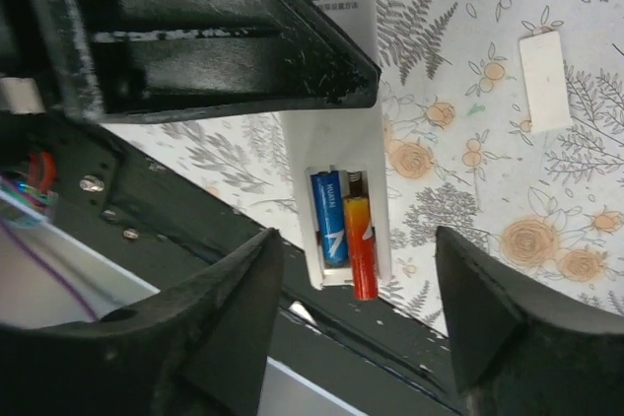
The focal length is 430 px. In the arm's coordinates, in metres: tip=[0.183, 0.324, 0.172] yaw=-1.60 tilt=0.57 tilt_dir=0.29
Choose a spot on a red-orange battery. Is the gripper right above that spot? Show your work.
Red-orange battery: pixel (358, 216)
Spot straight below the gripper: (368, 216)
Gap right in the image ≈ -0.004 m
Gap up in the image ≈ 0.000 m
Image right, in the arm's axes = (cos(yaw), sin(yaw)) = (cos(-1.60), sin(-1.60)) = (-0.029, -1.000)
Image up, in the arm's axes = (-sin(yaw), cos(yaw)) = (1.000, -0.029)
Move = gap right × image right + gap up × image up = -0.004 × (-0.029, -1.000) + 0.000 × (1.000, -0.029) = (0.000, 0.004) m
Goal = tip + move = (0.183, 0.324) + (0.000, 0.004) = (0.183, 0.328) m
Length of the move = √(0.000² + 0.004²) = 0.004 m
Lined up (within 0.02 m)? 0.004 < 0.02, so yes
